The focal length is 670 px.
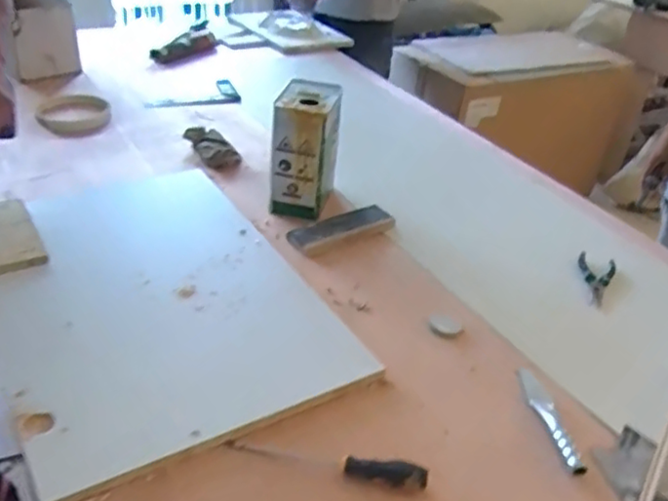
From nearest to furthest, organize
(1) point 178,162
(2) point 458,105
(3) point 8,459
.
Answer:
1. (1) point 178,162
2. (3) point 8,459
3. (2) point 458,105

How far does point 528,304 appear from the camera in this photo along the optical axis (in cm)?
140.2

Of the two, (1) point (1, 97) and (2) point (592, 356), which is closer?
(1) point (1, 97)

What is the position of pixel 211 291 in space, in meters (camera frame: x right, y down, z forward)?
(-0.199, 0.067, 1.086)

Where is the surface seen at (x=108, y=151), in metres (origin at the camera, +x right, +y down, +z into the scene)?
(-0.508, -0.223, 1.514)

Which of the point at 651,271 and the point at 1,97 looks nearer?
the point at 1,97

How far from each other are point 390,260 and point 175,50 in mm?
1165

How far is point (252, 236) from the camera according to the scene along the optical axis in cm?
121.5

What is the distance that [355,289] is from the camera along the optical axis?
1.15m

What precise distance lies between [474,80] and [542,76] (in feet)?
0.89

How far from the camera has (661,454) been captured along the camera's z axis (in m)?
0.83

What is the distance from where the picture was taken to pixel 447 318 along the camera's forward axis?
109.1 cm

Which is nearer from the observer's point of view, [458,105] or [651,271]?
[651,271]

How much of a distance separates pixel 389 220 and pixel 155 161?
0.54 meters

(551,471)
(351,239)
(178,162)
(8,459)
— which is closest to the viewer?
(551,471)

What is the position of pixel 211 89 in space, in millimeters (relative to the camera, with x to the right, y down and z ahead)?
(-379, -498, 2074)

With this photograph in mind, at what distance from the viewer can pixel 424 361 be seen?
1020 millimetres

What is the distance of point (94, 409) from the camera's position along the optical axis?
40.25 inches

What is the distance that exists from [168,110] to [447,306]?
0.95 metres

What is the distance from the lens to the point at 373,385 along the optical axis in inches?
37.42

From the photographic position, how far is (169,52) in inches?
78.83

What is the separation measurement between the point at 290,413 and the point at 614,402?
73.9cm

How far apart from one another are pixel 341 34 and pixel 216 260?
1433 mm
